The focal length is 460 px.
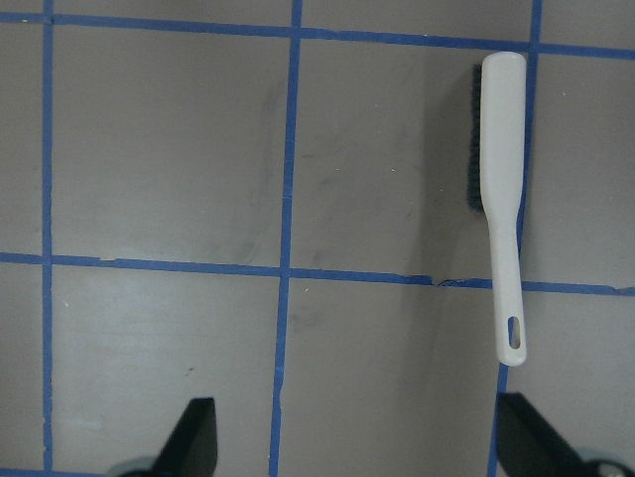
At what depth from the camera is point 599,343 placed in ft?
1.585

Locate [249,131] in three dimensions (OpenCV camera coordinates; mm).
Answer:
(-74, -103, 457)

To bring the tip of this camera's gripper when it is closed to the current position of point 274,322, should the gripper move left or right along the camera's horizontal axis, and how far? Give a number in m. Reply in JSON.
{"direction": "left", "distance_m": 0.062}

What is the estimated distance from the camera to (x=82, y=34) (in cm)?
44.5

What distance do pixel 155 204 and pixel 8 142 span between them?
15.7 centimetres

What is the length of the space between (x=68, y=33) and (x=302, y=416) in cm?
45.3

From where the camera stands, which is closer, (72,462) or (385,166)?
(385,166)

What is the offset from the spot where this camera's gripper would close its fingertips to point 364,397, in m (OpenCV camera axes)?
(0.033, 0.112, 0.329)

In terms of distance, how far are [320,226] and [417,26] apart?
0.713ft

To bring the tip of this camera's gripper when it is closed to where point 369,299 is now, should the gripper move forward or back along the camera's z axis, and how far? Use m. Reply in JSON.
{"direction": "forward", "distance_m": 0.317}

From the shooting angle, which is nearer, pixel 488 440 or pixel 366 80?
pixel 366 80

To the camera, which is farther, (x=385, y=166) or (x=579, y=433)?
(x=579, y=433)

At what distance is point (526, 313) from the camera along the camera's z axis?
0.479m

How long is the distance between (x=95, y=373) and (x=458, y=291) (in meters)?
0.391

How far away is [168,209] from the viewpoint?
0.464 m

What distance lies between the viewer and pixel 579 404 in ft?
1.611

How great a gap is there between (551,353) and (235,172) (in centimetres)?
38.0

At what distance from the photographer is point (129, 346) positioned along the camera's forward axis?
1.575 feet

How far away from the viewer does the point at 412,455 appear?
0.496m

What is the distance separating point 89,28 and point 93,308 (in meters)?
0.279

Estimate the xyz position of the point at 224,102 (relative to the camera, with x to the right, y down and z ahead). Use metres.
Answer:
(-0.098, -0.131, 0.453)

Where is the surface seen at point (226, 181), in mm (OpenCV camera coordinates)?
(-97, -54, 462)

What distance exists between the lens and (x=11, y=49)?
0.445 meters

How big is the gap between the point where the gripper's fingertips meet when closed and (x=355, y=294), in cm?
31.7

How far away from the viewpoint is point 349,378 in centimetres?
48.6
